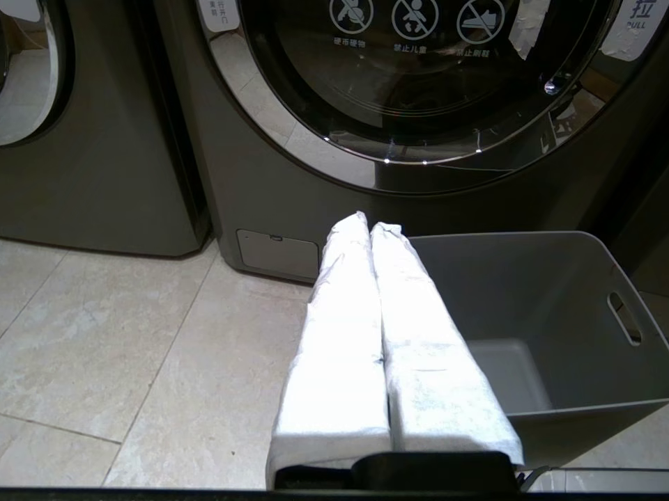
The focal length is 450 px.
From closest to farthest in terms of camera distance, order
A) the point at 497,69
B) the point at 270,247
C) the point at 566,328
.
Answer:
the point at 497,69, the point at 566,328, the point at 270,247

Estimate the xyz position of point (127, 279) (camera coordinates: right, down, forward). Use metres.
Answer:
(-0.447, 0.063, 0.975)

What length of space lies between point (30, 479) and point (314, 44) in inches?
31.18

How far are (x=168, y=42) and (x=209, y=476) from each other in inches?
25.70

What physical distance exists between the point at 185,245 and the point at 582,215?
75.3 centimetres

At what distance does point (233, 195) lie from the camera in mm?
803

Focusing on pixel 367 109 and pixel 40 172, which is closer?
pixel 367 109

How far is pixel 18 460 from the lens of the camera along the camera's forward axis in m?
0.730

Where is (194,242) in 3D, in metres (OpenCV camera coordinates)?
(-0.303, -0.017, 0.983)

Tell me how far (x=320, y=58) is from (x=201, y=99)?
0.194 m

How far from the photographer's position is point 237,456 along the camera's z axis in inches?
29.05

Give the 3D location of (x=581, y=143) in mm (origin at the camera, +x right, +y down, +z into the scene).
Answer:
(333, -144, 619)

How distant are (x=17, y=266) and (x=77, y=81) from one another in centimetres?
53.5

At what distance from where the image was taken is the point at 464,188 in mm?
685

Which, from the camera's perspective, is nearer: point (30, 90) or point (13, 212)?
point (30, 90)

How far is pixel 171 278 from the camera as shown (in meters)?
0.979

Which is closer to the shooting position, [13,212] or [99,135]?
[99,135]

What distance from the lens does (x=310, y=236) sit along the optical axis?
840 millimetres

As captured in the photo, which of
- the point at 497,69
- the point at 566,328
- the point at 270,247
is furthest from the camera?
the point at 270,247

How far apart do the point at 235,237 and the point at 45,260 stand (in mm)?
472

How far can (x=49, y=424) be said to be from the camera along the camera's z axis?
0.768m

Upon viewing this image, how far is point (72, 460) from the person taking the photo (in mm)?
729

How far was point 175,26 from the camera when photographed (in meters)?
0.591
